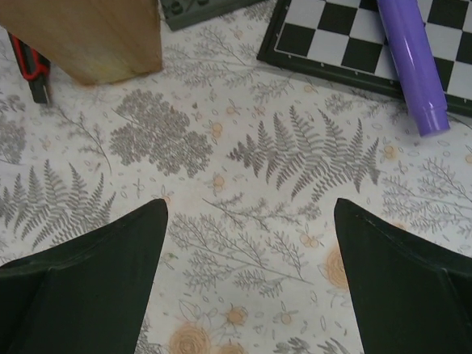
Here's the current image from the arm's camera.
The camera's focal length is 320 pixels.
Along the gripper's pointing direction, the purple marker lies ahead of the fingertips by 17.3 cm.
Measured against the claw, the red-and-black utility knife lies left.
